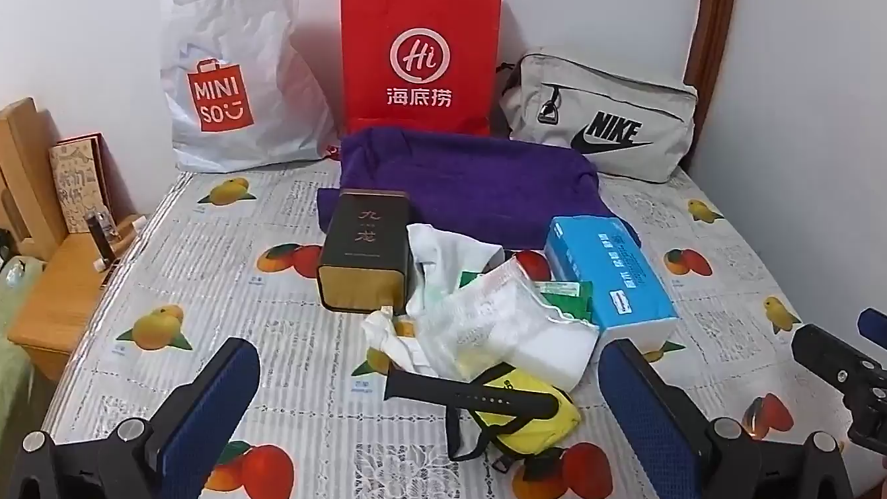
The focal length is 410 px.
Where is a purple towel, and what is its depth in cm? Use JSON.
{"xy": [470, 179], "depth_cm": 57.5}
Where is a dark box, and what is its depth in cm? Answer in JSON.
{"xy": [365, 252], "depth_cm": 35.6}
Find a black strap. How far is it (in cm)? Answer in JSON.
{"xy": [470, 397], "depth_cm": 28.6}
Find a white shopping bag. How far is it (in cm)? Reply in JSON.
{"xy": [232, 71], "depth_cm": 44.1}
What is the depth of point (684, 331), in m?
0.373
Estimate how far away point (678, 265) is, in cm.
45.8
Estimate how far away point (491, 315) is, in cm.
31.9
